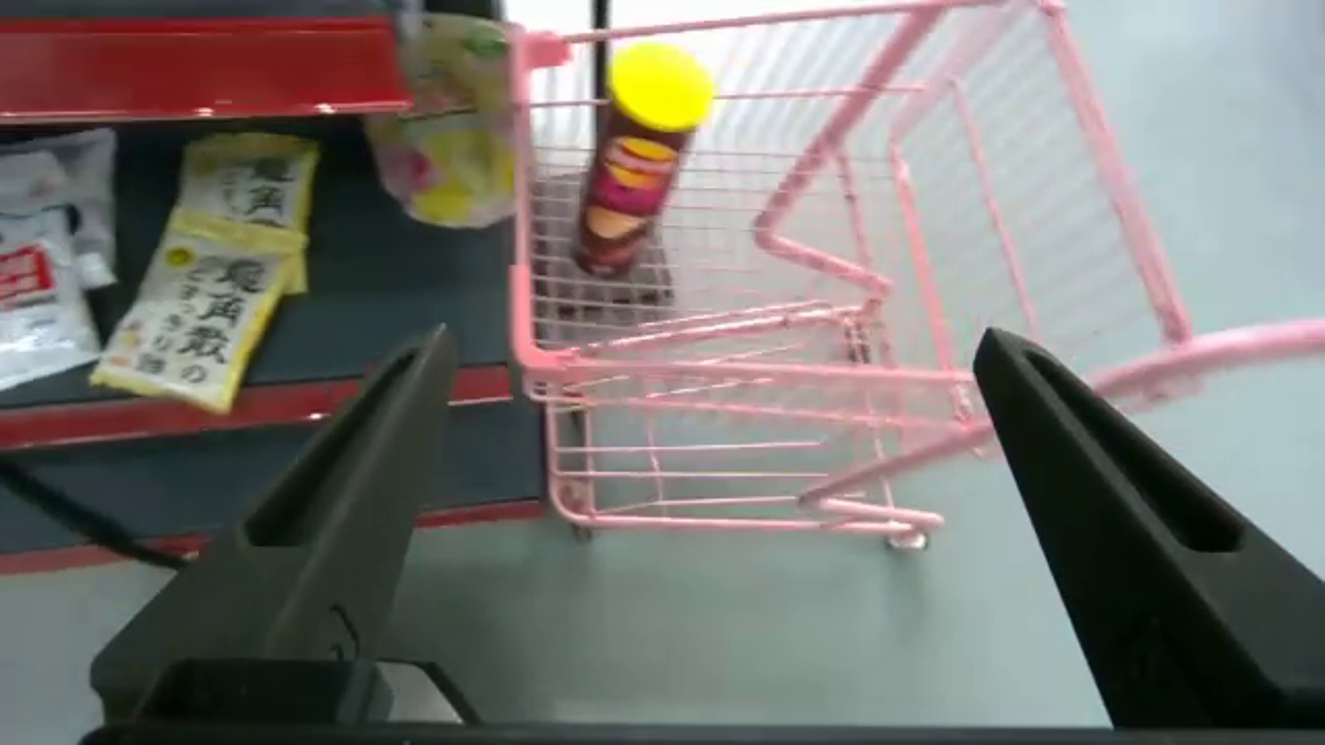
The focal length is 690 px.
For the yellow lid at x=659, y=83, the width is 6.5 centimeters.
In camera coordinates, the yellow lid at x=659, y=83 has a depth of 43.0 centimeters.
